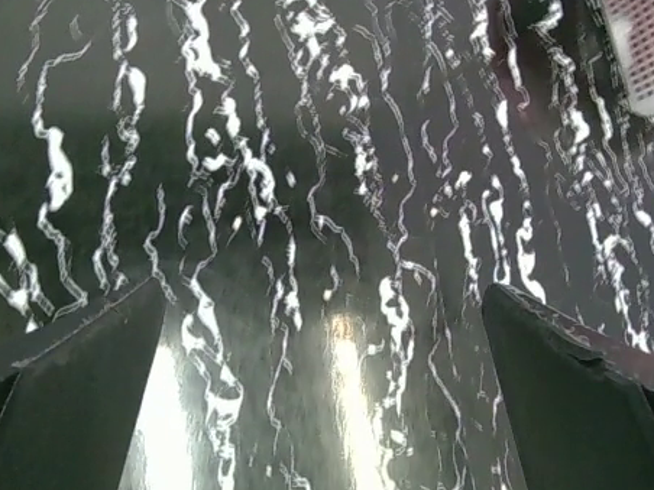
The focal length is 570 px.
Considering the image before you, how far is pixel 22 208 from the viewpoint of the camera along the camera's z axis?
349mm

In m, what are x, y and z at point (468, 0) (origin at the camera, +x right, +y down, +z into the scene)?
(0.152, -0.263, 0.590)

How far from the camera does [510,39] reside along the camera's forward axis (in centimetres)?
61.2

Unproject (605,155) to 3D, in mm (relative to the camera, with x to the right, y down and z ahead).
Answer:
(329, -106, 657)

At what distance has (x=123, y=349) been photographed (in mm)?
124

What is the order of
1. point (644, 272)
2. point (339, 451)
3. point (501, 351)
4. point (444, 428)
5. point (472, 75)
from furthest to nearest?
point (644, 272) > point (472, 75) > point (444, 428) > point (339, 451) > point (501, 351)

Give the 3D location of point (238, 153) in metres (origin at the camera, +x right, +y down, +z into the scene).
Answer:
(-0.068, -0.070, 0.427)

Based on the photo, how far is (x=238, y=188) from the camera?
0.423 metres

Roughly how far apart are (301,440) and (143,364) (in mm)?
298

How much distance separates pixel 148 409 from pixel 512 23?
0.542 m

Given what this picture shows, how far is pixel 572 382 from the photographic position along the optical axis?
0.322 feet

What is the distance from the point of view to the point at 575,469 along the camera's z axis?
0.321ft

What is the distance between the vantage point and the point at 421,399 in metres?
0.471

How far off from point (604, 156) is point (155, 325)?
0.640 meters

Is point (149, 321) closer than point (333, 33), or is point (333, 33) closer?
point (149, 321)

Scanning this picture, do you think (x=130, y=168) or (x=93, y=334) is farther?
(x=130, y=168)

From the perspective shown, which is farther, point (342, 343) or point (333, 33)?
point (333, 33)

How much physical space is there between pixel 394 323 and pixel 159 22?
0.982 feet

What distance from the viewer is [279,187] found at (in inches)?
17.32

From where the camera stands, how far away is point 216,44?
435 millimetres

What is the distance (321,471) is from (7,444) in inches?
14.38

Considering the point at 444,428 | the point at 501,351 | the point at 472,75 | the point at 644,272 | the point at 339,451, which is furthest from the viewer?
the point at 644,272

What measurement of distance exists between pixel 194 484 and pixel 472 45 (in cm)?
48.2
